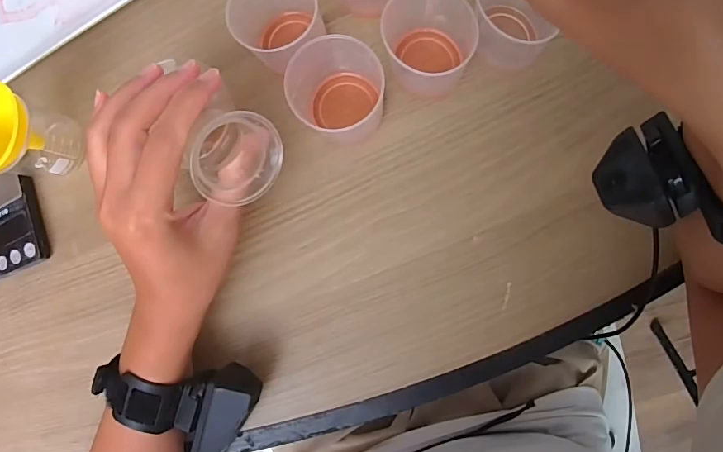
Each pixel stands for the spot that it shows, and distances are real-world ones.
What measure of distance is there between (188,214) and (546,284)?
0.223m

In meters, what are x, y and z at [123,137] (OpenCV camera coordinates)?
(-0.109, -0.042, 0.216)

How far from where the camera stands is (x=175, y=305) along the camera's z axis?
252 millimetres

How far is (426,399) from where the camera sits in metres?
0.319

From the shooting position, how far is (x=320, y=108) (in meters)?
0.321

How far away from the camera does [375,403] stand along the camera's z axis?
12.59 inches

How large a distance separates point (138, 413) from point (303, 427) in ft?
0.363

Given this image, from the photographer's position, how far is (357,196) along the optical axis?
1.062 ft

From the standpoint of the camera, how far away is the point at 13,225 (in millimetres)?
327

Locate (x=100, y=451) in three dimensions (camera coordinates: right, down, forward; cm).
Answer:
(-16.1, 15.4, 27.9)

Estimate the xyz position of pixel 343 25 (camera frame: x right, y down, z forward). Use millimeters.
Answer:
(-7, -135, 329)

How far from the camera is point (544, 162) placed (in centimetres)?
31.3

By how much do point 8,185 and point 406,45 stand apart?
0.316m

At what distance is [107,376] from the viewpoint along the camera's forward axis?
0.878 feet

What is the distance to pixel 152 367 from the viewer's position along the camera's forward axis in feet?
0.868
